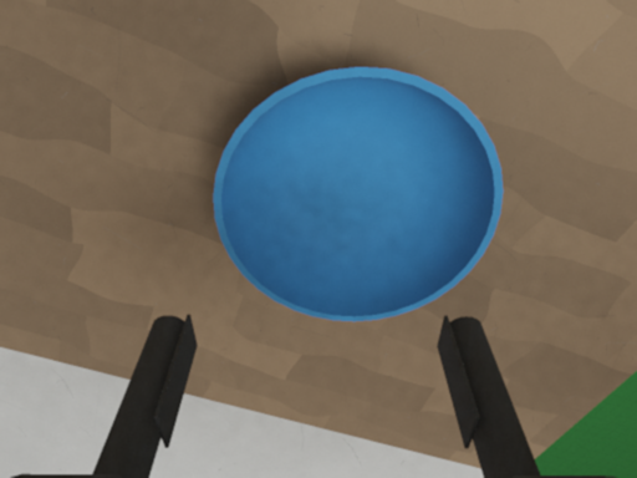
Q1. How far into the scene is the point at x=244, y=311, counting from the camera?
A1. Approximately 9.7 in.

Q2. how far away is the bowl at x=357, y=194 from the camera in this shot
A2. Approximately 7.9 in.

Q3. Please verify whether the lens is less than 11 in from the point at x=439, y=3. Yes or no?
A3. Yes.

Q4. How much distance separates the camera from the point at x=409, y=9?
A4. Approximately 6.5 in.

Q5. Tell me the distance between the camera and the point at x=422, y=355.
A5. Approximately 10.3 in.

